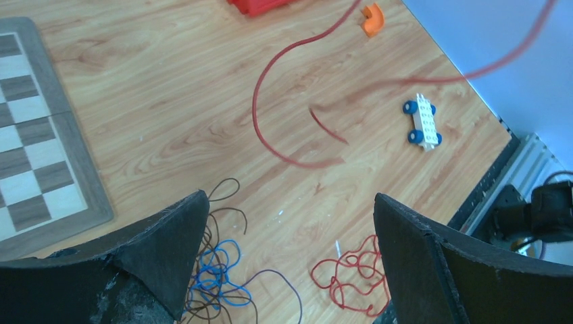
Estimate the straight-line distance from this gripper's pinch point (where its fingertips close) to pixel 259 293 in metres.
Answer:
0.284

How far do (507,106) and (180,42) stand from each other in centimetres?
78.3

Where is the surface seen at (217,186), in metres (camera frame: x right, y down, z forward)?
(-0.104, 0.031, 0.410)

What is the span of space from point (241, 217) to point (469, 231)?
43.1cm

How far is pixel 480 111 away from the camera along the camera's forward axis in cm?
68.3

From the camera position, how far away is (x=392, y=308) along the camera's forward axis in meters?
0.445

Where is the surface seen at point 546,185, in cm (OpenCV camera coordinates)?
(42.8, 3.6, 48.5)

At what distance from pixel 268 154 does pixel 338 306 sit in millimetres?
246

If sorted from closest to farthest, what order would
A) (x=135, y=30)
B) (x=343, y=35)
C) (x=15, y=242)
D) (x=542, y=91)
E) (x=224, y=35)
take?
(x=15, y=242)
(x=135, y=30)
(x=224, y=35)
(x=343, y=35)
(x=542, y=91)

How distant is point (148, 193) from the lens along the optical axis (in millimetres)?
376

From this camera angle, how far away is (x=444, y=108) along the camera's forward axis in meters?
0.638

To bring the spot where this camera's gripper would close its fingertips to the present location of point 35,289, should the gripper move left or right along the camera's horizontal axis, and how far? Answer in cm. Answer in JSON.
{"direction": "left", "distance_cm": 4.2}

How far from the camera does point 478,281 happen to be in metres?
0.067

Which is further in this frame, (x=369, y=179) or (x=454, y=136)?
(x=454, y=136)

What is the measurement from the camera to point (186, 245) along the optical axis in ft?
0.389

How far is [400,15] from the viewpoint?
69.0cm

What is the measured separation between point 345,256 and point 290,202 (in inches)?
4.70

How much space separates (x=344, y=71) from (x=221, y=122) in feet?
0.884

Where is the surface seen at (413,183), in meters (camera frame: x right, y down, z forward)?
(0.226, 0.036, 0.539)

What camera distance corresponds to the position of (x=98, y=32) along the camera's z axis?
418mm

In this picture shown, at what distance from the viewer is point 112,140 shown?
0.380 meters

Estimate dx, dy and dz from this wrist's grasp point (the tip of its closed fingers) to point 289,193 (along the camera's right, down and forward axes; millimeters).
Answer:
(-2, 26, 296)

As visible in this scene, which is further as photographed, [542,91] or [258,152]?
[542,91]

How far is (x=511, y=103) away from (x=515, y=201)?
0.911 feet

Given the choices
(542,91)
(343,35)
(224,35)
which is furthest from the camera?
(542,91)

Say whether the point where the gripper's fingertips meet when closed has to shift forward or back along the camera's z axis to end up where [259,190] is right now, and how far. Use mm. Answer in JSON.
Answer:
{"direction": "forward", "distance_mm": 281}
